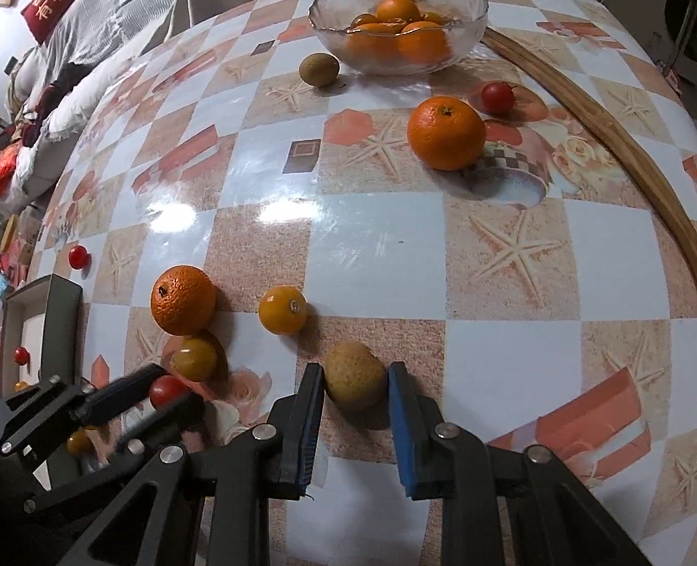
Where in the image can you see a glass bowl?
[467,16]

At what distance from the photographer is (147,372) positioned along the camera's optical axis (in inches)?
5.48

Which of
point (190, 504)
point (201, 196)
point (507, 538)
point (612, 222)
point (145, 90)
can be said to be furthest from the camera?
point (145, 90)

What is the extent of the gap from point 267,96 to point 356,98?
7.4 centimetres

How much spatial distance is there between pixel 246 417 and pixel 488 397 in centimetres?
11.2

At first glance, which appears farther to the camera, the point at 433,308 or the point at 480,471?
the point at 433,308

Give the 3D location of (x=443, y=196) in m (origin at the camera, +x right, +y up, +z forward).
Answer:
(0.046, 0.043, 0.143)

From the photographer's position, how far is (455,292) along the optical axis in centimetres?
13.0

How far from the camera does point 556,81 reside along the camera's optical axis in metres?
0.137

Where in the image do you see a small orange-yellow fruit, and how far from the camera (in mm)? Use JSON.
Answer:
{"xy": [283, 310], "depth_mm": 127}

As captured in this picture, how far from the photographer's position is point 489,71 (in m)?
0.161

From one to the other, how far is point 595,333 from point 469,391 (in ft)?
0.220

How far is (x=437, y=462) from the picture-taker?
69mm

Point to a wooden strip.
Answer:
[664,193]

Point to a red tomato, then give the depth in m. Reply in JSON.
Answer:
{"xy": [498, 97], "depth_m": 0.138}

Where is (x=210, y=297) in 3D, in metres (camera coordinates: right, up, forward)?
(-0.069, -0.007, 0.145)

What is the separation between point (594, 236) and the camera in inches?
4.67

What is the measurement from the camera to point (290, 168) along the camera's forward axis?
0.559 ft

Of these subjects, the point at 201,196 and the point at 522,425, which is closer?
the point at 522,425

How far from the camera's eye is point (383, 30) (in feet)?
0.493

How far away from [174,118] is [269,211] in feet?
0.585

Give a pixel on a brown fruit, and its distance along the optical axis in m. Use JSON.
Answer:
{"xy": [318, 69], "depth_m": 0.171}
